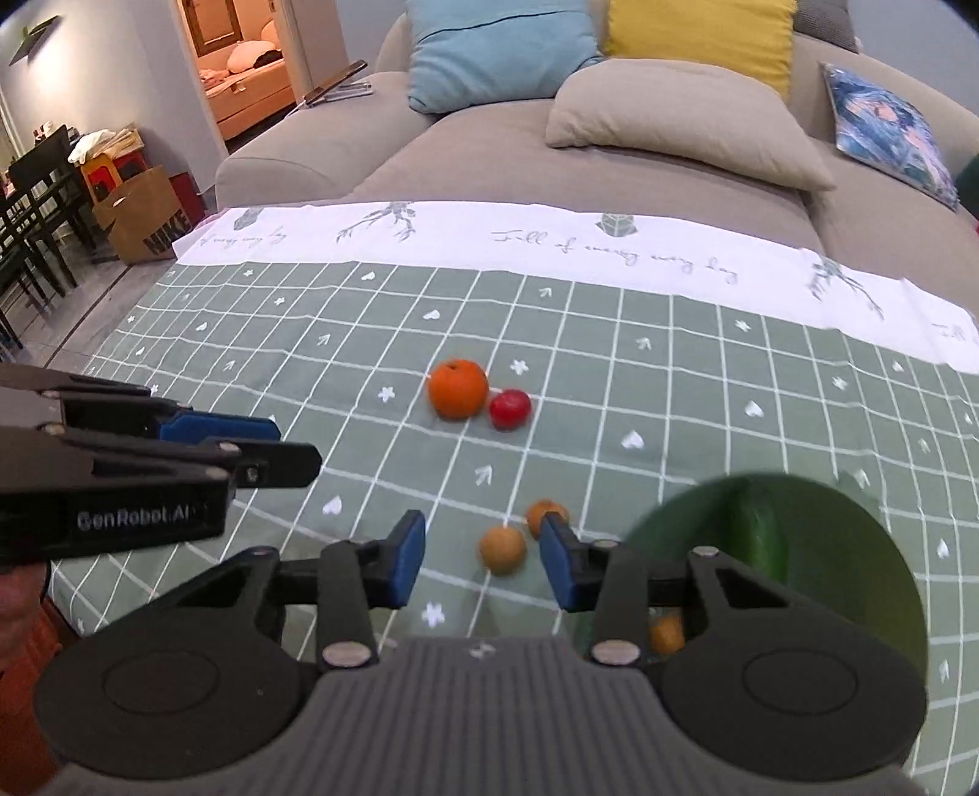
estimated width of the orange at x=457, y=385: 0.043 metres.
width (the small red fruit): 0.030 metres.
front-most of the small red fruit, the paper bag: The small red fruit.
the orange at x=457, y=385 z-depth: 0.321 metres.
